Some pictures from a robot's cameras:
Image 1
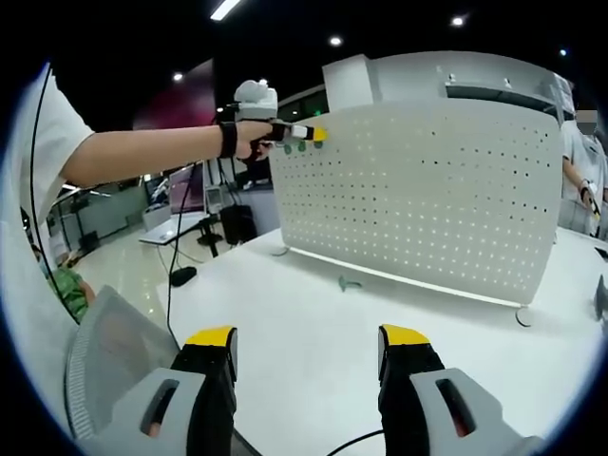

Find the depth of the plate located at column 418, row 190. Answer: approximately 12.6 inches
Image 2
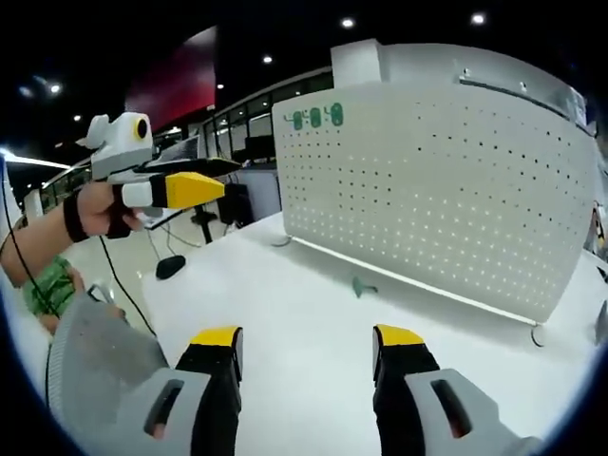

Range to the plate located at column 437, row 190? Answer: approximately 10.5 inches
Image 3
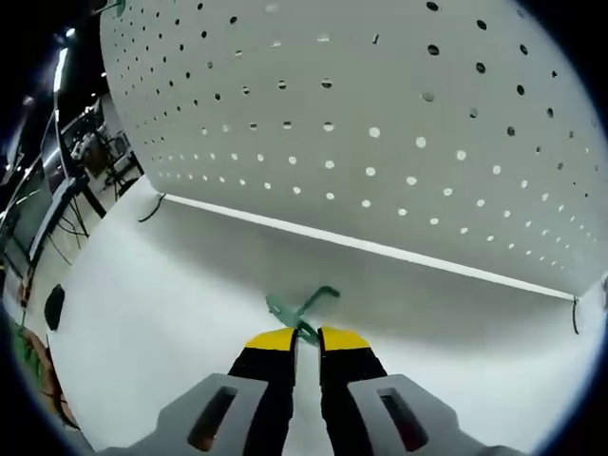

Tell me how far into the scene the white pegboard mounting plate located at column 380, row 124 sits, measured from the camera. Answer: approximately 3.4 inches
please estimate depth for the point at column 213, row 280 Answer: approximately 6.3 inches
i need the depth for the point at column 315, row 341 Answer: approximately 4.8 inches
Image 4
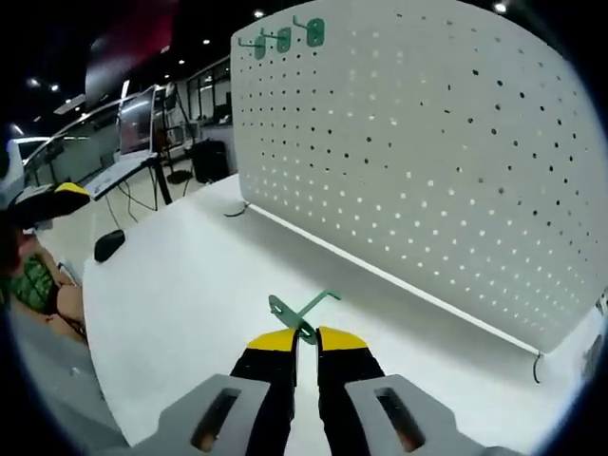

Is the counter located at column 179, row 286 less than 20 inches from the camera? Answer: yes
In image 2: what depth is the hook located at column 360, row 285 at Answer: approximately 14.1 inches
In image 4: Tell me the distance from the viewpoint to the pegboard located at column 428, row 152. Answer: approximately 6.3 inches
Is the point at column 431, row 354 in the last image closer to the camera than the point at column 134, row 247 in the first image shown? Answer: yes
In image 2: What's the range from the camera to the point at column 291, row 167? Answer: approximately 18.3 inches
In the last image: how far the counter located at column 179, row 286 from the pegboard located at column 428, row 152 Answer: approximately 14.0 inches
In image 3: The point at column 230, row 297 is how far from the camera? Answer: approximately 5.8 inches
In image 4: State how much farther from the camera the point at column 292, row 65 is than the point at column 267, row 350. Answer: approximately 4.5 inches
